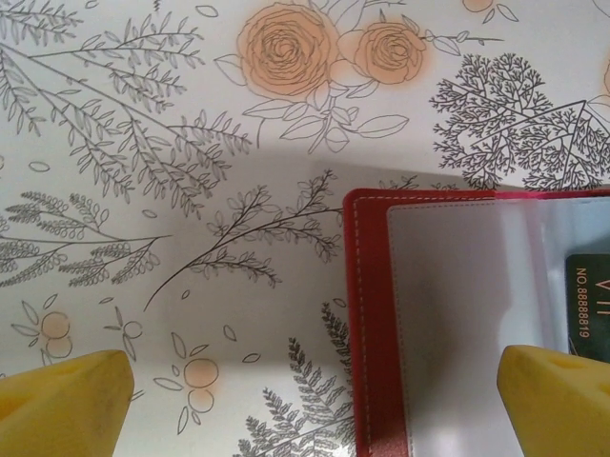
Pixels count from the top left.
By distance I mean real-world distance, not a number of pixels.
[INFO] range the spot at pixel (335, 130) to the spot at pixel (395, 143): 24 millimeters.
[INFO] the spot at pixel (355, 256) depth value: 127 millimeters.
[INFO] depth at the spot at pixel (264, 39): 147 millimeters.
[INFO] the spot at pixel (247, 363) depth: 138 millimeters.
